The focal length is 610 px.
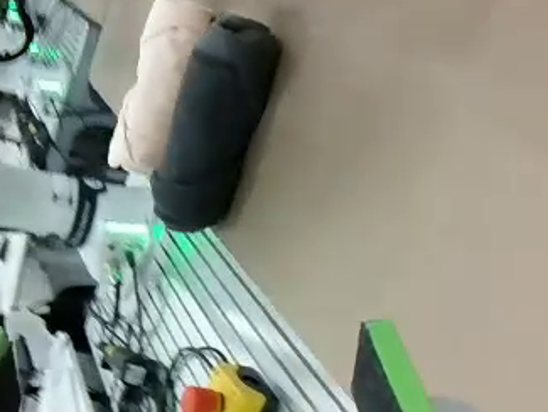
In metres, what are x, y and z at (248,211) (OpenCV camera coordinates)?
(-0.023, 0.006, 0.568)

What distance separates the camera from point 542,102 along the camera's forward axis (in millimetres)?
326

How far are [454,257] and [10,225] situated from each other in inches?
31.61

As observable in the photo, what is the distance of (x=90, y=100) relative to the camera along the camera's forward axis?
1994mm

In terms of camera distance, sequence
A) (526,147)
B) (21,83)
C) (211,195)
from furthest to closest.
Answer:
1. (21,83)
2. (211,195)
3. (526,147)

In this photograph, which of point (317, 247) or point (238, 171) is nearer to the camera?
point (317, 247)

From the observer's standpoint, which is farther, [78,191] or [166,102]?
[78,191]

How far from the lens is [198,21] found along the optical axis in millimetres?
672

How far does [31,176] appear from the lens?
3.201ft

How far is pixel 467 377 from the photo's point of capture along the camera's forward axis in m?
0.34

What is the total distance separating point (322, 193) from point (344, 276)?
0.07m

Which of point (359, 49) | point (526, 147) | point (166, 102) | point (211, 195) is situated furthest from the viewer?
point (166, 102)

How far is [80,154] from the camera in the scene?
6.711ft

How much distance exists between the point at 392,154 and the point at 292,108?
0.14 metres

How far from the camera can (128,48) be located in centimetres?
98.0

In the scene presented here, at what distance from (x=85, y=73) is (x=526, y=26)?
1856mm

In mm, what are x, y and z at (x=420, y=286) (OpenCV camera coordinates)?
(93, 51, 380)

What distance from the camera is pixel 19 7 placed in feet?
3.46

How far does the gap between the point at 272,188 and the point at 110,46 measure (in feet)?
2.20

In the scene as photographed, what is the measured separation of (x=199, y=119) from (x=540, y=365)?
0.36m

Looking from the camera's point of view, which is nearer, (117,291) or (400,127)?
(400,127)

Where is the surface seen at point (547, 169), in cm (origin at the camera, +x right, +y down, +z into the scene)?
(15.2, -1.9, 31.7)

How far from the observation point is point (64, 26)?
2.35 m
